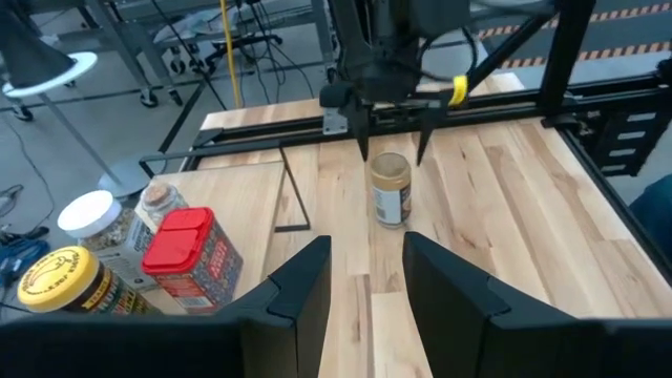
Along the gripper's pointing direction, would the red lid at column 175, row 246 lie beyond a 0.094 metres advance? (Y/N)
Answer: Y
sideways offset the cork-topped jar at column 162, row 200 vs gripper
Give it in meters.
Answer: My estimate is 0.198 metres to the left.
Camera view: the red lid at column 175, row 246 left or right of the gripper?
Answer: Left, that's it.
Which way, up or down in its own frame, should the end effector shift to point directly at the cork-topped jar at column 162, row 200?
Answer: It's down in the gripper's frame.
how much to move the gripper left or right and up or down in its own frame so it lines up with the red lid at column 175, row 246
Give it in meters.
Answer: Move the gripper 0.143 metres to the left and 0.080 metres down.
